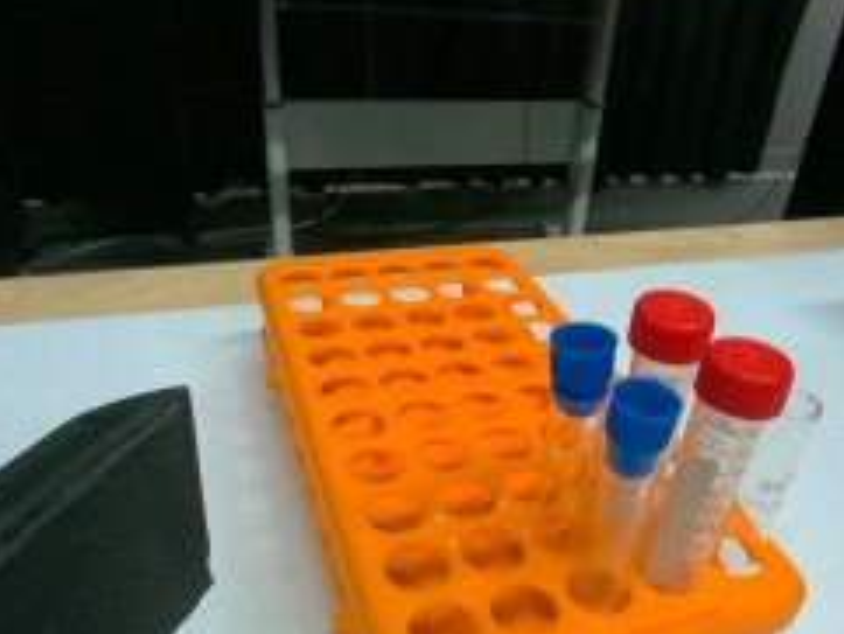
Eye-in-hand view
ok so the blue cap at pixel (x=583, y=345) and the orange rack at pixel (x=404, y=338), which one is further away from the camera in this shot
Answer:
orange rack
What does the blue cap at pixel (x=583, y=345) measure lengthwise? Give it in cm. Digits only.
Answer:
2.2
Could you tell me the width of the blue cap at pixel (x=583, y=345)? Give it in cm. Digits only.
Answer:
1.4
